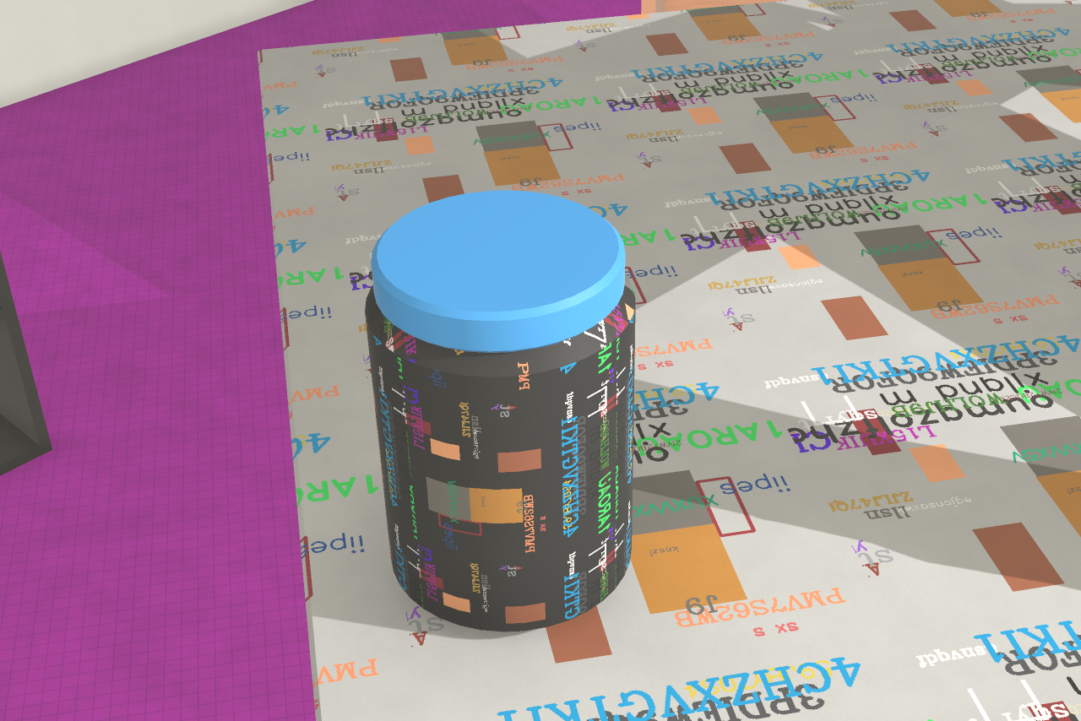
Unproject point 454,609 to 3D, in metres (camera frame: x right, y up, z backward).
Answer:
(-0.030, -0.086, -0.512)

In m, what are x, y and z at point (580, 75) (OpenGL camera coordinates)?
(0.025, 0.176, -0.918)

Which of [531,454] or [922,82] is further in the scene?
[922,82]

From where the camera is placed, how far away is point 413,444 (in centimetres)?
48.0

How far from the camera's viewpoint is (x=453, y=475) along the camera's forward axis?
0.477 metres

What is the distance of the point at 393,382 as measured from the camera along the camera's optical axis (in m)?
0.473

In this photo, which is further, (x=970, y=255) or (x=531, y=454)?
(x=970, y=255)

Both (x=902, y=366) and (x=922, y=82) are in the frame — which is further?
(x=922, y=82)

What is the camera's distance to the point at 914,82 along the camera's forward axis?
2.947 feet

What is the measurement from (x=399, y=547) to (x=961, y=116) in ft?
1.617

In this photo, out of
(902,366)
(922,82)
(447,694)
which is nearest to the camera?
(447,694)

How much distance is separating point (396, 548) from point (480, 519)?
5.1 cm

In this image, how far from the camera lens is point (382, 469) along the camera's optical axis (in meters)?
0.512

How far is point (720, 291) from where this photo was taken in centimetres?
70.5

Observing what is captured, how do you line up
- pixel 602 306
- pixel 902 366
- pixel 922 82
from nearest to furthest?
1. pixel 602 306
2. pixel 902 366
3. pixel 922 82

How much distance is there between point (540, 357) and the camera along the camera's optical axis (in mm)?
455

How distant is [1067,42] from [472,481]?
635 mm

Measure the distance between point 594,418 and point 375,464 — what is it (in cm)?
15.3

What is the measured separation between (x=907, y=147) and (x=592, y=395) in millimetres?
423

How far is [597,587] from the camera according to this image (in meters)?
0.518

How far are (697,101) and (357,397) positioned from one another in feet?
1.122

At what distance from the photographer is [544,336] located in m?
0.451

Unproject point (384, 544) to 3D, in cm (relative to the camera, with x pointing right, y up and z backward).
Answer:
(-5.9, -7.0, -56.0)
